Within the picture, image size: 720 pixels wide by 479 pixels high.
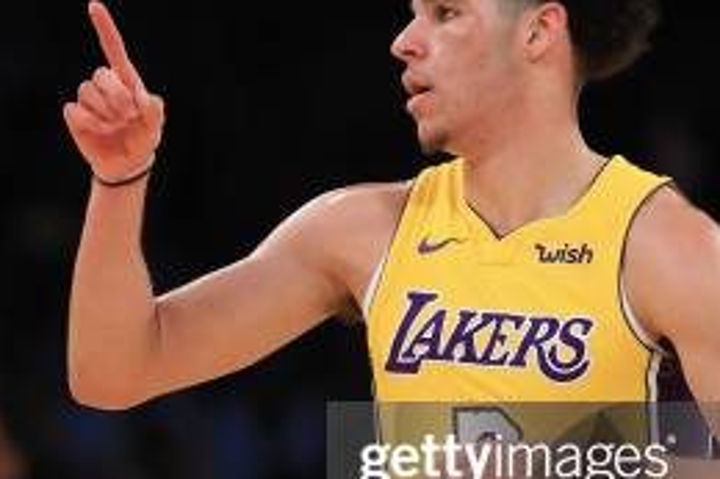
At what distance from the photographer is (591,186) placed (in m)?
8.15

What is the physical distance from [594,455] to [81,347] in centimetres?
84

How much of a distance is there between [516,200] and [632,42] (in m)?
0.42

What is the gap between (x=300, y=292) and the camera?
8.38 metres

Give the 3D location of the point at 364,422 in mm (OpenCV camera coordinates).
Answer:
(6, 283, 9330)

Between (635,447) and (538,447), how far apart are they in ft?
0.47

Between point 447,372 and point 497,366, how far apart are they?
0.29 feet

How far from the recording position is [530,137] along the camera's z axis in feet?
27.1

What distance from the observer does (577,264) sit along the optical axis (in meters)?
7.94

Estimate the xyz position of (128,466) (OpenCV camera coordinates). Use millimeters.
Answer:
(-777, 763, 20214)

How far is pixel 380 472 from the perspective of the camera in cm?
817

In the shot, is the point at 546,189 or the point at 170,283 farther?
the point at 170,283

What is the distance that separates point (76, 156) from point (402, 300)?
14.0 metres

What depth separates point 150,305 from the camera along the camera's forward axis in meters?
8.13

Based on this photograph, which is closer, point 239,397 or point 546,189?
point 546,189

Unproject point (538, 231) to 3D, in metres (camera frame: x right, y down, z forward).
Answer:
(0.24, -0.01, 8.04)

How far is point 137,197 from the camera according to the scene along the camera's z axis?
810 cm

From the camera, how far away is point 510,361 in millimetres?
7845

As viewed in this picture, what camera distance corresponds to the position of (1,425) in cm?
1400

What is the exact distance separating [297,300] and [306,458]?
1199 centimetres
